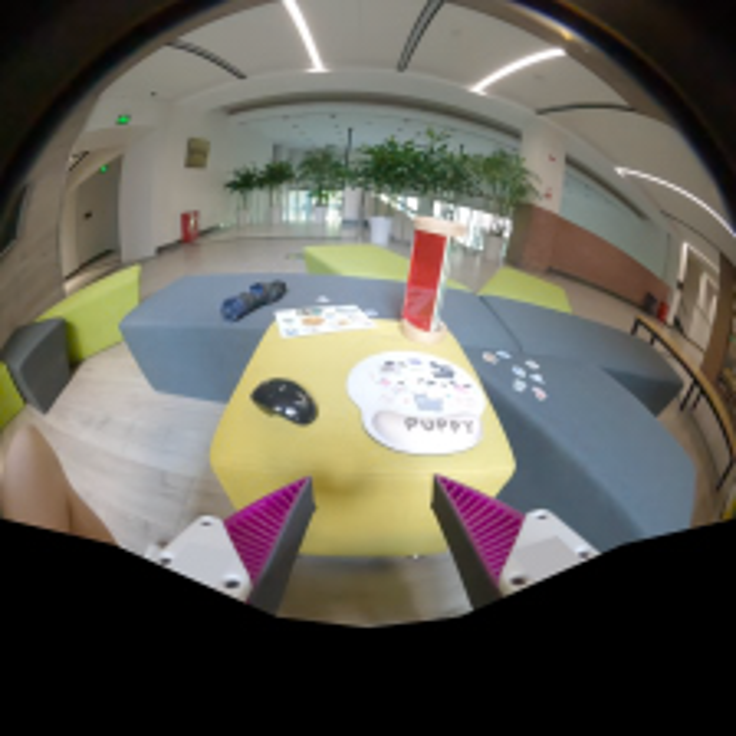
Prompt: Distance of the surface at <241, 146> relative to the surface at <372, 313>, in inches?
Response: 277.3 in

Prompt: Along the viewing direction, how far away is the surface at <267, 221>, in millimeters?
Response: 5608 mm

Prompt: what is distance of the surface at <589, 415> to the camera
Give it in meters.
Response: 0.477 m

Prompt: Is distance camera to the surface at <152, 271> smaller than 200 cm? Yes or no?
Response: no

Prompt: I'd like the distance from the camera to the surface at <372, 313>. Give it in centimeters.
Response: 76.4 cm

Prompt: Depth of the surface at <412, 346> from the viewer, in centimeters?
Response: 54.1 cm

